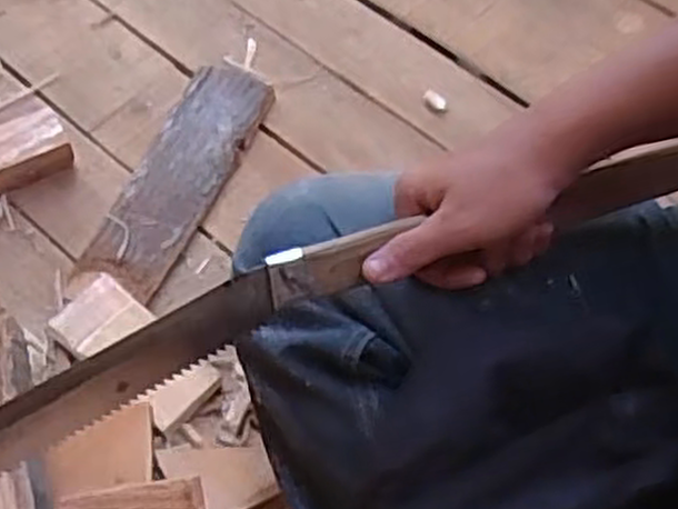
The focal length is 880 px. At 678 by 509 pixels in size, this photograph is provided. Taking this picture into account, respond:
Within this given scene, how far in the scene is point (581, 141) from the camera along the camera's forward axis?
430 mm

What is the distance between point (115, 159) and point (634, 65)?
0.503 meters

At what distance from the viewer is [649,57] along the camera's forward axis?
418 mm

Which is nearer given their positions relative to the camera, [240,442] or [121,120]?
[240,442]

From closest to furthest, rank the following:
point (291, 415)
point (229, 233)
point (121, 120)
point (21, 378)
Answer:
point (291, 415) → point (21, 378) → point (229, 233) → point (121, 120)

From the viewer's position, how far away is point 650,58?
417mm

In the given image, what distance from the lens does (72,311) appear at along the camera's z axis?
0.678 meters

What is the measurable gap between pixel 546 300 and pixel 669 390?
80 mm

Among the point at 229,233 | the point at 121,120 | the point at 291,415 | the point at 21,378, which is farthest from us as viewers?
the point at 121,120

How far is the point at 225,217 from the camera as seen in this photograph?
2.460 feet

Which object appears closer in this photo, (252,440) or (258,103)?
(252,440)

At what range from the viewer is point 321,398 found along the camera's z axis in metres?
0.479

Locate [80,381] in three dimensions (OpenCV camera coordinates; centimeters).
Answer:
(-12.4, 6.1, 42.8)

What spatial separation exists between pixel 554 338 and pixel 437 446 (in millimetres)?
82

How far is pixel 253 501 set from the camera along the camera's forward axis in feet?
1.967

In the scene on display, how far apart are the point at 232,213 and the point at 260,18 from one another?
232mm

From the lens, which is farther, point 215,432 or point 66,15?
point 66,15

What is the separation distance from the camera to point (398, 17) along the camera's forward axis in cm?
87.8

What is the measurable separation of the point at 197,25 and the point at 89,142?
0.166m

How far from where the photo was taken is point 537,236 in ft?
1.565

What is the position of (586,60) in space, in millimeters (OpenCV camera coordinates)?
(234, -183, 835)

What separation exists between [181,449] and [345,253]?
251mm

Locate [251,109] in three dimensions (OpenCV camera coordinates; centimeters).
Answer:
(-7.7, -12.9, 80.1)
